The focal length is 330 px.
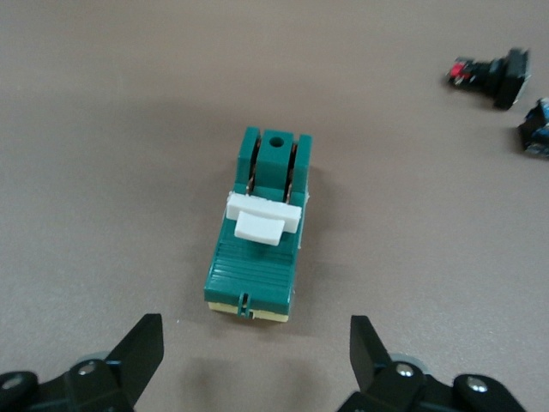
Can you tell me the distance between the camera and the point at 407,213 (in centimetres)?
22.9

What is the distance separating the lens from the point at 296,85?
0.309 meters

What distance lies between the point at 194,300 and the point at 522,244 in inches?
8.45

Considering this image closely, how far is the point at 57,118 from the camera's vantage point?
0.267m

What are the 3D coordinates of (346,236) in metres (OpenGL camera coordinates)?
(0.045, -0.017, -0.215)

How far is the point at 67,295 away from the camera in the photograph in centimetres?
18.4

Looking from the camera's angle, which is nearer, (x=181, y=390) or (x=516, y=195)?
(x=181, y=390)

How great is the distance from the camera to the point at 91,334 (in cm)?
17.3

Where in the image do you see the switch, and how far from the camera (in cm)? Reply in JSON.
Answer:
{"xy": [262, 228], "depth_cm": 16.2}

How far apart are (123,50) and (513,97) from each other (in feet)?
1.214

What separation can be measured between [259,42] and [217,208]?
0.218 m

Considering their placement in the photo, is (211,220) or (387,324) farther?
(211,220)

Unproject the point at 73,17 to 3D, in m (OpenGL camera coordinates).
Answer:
(-0.224, 0.211, -0.362)

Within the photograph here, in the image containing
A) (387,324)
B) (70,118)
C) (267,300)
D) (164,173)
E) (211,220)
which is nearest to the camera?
(267,300)

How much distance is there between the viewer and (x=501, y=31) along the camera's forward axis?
1.294 ft

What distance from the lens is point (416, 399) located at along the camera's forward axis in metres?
0.094

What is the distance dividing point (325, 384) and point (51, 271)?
166 millimetres

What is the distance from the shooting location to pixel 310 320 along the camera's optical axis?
182 mm
